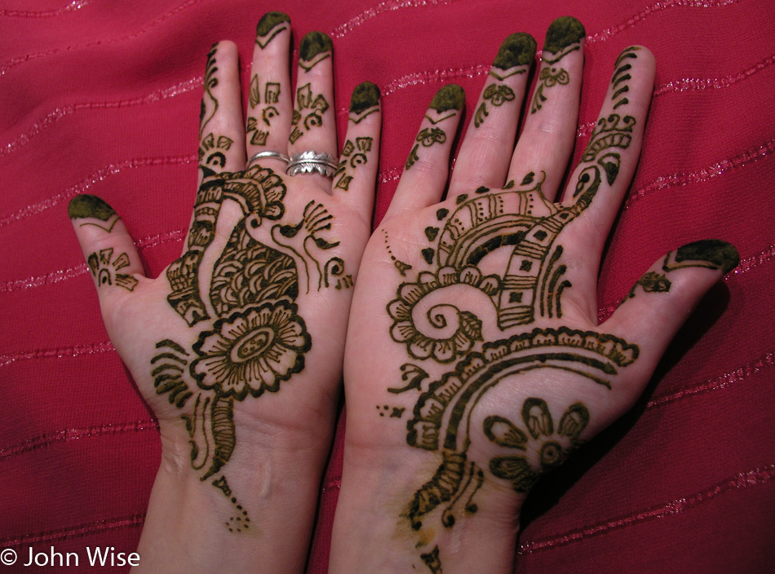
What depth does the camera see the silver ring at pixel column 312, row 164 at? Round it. 28 cm.
